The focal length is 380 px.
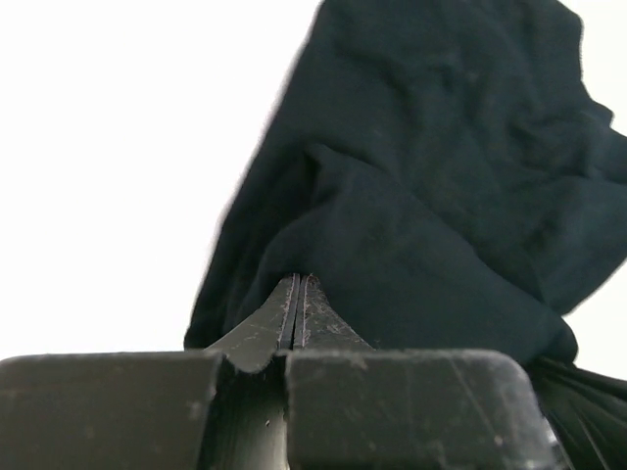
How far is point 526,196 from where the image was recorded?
243 millimetres

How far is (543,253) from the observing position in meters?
0.25

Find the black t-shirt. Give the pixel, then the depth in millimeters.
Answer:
(441, 197), 218 millimeters

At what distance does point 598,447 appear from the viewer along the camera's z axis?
21.4 centimetres

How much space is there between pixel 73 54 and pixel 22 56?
0.048ft

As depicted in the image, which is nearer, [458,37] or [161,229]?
[161,229]

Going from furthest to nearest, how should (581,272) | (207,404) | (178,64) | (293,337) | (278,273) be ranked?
(581,272) → (278,273) → (178,64) → (293,337) → (207,404)

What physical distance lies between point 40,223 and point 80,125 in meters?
0.04

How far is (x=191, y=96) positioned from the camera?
5.70 inches

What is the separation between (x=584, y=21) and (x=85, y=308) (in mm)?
296

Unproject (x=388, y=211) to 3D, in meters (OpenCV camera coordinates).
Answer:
(0.037, -0.015, 0.199)

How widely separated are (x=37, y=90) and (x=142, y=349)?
11.1 centimetres

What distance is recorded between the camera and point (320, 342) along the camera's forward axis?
0.08 m

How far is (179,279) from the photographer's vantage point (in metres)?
0.17

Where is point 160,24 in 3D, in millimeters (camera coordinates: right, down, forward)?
(-55, -75, 133)

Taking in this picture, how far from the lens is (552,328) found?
269 millimetres

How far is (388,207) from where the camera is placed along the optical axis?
0.20 metres
